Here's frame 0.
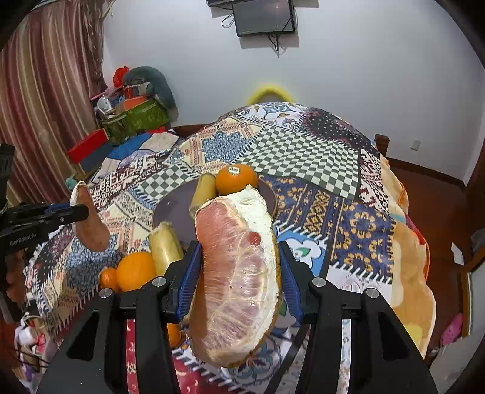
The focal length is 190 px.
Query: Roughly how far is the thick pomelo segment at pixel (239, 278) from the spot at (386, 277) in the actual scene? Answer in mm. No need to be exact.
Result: 208
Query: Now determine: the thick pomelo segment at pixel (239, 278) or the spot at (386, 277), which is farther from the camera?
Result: spot at (386, 277)
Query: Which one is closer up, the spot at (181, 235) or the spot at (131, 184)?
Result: spot at (181, 235)
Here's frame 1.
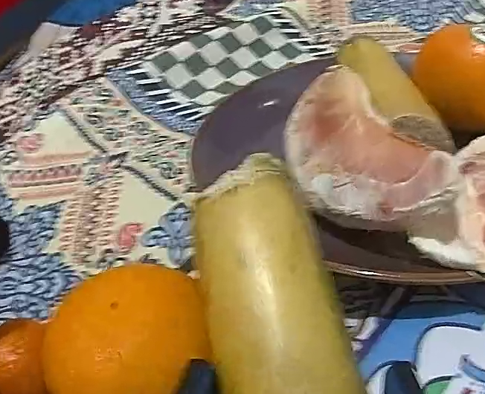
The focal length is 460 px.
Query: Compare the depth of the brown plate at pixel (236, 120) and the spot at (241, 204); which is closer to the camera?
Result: spot at (241, 204)
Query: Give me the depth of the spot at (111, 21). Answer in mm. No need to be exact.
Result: 375
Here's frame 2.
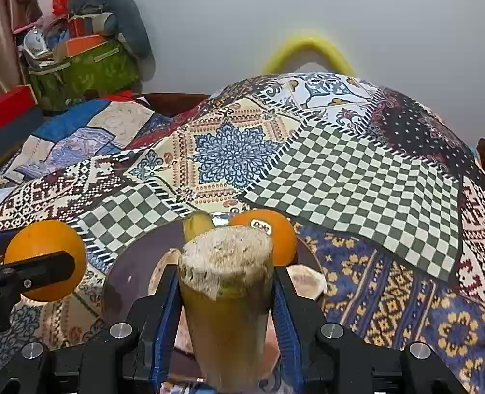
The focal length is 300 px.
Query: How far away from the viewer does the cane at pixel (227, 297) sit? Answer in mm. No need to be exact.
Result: 94
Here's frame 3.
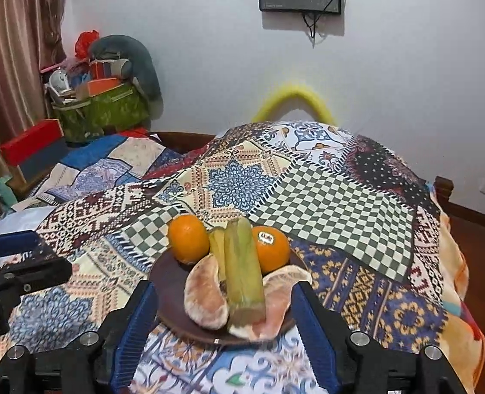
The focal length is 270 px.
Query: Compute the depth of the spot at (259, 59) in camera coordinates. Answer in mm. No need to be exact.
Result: 1286
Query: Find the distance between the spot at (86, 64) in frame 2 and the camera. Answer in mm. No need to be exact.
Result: 1243
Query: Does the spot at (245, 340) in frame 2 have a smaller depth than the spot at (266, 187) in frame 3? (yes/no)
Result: yes
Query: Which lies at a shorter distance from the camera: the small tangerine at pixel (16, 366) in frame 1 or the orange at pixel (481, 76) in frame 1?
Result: small tangerine
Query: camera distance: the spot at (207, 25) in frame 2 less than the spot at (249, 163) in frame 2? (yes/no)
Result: no
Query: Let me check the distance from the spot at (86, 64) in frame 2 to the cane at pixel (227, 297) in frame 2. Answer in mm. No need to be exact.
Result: 1550
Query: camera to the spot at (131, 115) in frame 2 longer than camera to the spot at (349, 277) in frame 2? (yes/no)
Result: yes
